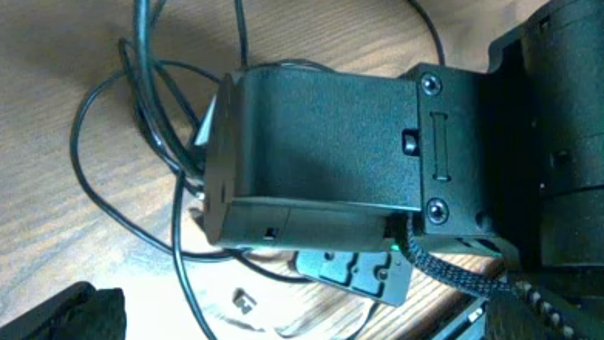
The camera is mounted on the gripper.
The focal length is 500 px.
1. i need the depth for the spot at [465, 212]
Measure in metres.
0.139 metres.
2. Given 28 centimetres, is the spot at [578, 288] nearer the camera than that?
Yes.
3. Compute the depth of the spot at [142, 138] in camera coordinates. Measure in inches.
14.7 inches.
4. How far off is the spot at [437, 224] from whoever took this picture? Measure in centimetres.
13.6 centimetres.
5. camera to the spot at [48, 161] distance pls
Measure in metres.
0.349 metres.
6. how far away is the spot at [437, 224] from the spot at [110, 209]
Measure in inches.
11.0 inches.
